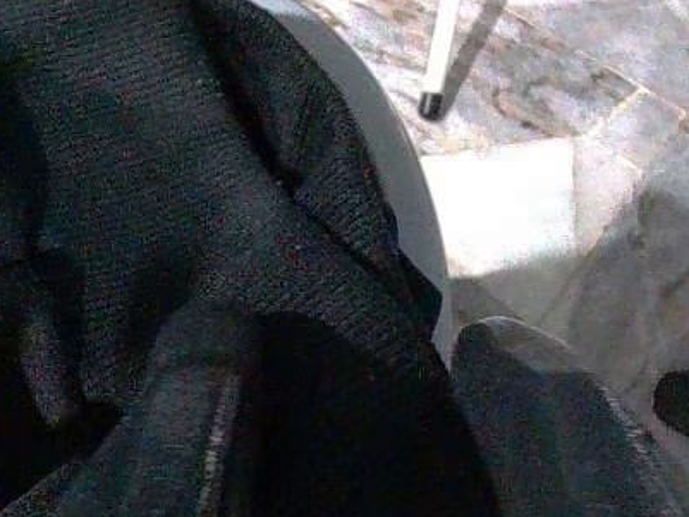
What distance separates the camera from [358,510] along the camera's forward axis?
0.298 ft

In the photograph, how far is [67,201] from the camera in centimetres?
12.8

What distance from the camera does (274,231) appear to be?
116 millimetres

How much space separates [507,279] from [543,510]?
0.747m

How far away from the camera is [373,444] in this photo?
95 millimetres

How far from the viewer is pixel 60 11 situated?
0.136 meters

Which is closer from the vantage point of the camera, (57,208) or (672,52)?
(57,208)

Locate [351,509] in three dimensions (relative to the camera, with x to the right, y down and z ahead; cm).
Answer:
(0.1, 3.3, 9.1)

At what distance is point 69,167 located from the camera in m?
0.129

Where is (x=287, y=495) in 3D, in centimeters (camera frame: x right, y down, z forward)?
(-0.8, 3.1, 9.0)

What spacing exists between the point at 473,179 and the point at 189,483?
31.80 inches

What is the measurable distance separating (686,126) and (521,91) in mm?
190

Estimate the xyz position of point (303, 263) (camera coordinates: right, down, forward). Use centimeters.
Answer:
(-0.7, 0.1, 11.1)

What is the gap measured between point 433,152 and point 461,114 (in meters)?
0.060

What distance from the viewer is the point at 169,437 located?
0.064m

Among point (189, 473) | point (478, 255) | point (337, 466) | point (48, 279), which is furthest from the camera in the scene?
point (478, 255)

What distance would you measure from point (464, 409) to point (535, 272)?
735 mm

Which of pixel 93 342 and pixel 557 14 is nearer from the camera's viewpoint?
pixel 93 342

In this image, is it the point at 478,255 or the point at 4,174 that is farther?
the point at 478,255

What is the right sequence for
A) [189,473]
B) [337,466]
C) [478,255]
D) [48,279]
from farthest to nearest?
1. [478,255]
2. [48,279]
3. [337,466]
4. [189,473]

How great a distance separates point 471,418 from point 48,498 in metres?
0.053

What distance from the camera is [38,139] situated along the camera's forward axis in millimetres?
130

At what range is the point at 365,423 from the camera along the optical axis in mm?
96
